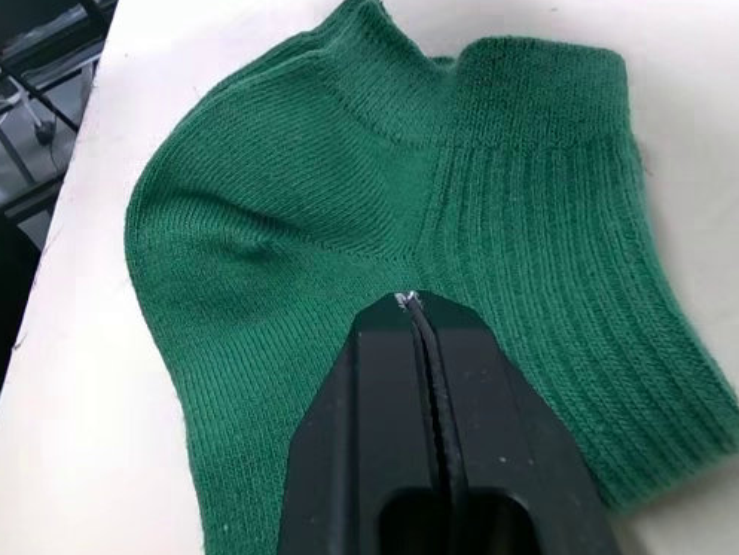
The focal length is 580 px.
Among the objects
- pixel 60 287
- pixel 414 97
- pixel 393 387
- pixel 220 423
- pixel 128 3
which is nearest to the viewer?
pixel 393 387

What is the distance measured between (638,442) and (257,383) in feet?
0.204

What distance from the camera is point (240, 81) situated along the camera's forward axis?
134mm

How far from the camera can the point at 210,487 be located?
0.097 metres

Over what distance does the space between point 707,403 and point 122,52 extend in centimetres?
34.8

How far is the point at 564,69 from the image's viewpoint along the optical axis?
12.1 cm

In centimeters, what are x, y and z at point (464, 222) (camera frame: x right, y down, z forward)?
(1.9, -1.1, 11.6)

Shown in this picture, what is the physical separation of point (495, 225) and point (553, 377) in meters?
0.036

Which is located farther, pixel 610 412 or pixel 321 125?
pixel 321 125

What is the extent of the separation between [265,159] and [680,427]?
0.094 m

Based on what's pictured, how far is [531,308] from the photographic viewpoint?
0.096 meters

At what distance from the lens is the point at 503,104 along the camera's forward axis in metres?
0.124

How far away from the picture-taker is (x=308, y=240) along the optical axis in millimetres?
123

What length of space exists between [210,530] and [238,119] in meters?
0.084

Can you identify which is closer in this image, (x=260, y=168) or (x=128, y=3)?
(x=260, y=168)

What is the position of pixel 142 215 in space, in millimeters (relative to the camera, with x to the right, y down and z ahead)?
(-51, -14, 128)

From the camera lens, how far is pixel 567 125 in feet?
0.384

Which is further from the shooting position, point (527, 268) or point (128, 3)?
point (128, 3)

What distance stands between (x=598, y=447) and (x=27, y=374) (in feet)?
0.562

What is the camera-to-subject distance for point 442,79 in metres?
0.140

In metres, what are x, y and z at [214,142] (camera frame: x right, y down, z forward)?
(-0.035, -0.031, 0.129)

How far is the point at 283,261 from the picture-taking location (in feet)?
0.396

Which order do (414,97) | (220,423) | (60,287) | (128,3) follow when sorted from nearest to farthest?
(220,423) → (414,97) → (60,287) → (128,3)
